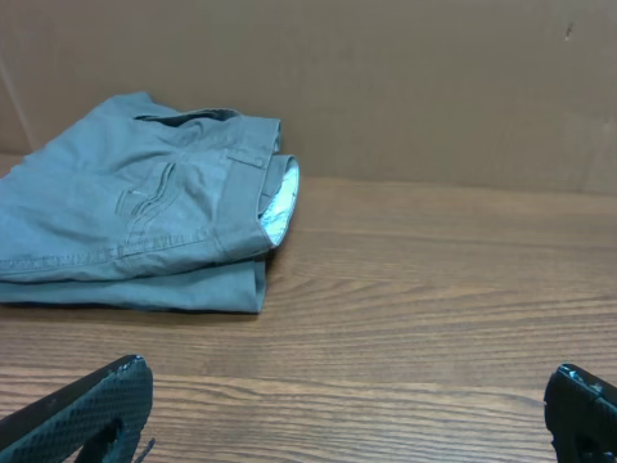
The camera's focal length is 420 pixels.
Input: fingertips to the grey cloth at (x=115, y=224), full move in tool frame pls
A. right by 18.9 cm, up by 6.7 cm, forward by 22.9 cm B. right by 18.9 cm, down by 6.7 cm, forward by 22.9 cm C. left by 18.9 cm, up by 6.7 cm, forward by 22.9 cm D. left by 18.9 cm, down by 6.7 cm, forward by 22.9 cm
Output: D.
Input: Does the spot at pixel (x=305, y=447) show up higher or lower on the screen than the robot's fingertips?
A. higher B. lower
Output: B.
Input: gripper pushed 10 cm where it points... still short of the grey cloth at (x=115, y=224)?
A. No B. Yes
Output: B.
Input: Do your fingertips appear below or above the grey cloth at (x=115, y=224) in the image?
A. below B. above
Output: A.
